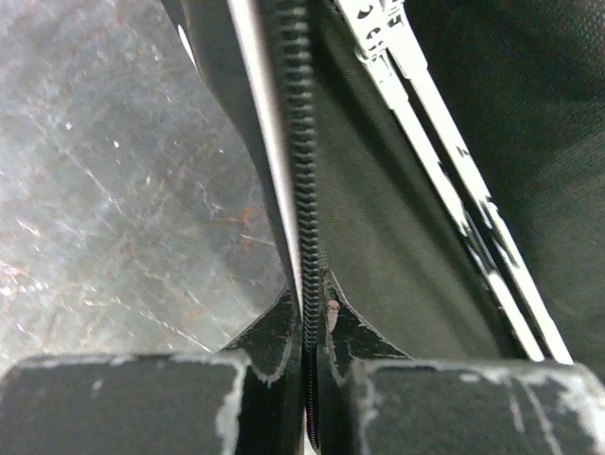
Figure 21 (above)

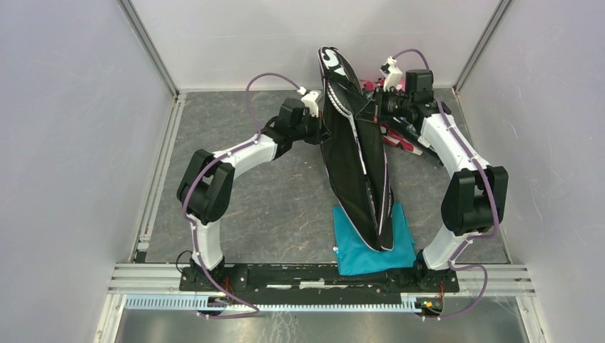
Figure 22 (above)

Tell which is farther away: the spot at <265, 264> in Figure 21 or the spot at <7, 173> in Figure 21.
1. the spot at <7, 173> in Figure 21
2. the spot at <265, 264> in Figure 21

2

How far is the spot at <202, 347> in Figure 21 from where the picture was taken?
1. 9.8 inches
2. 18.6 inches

1

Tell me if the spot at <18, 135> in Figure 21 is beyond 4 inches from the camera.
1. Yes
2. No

1

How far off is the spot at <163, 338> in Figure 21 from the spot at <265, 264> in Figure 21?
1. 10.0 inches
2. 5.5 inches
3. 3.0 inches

3

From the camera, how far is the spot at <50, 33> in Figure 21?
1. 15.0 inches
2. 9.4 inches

2

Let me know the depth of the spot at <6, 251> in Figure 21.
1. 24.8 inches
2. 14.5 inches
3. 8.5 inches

3

